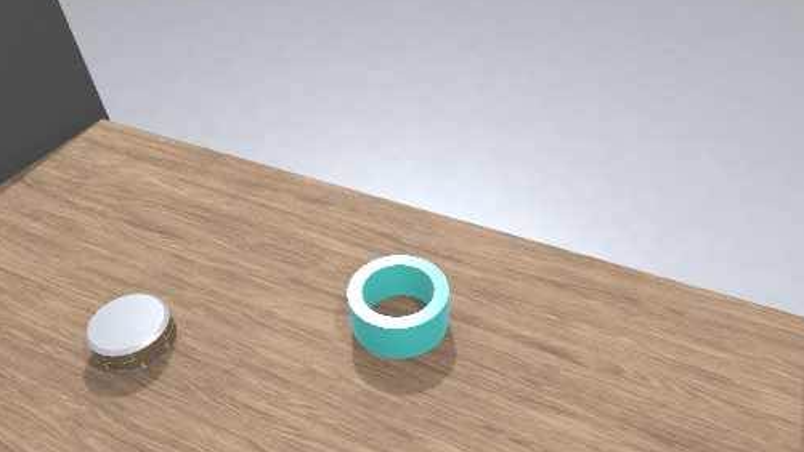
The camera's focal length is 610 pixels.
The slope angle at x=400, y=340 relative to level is 90°.
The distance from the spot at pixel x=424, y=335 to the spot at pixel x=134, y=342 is 29.2 centimetres.
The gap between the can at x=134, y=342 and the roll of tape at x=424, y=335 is 18.8 centimetres.
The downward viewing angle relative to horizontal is 40°.
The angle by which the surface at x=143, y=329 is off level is 1°.
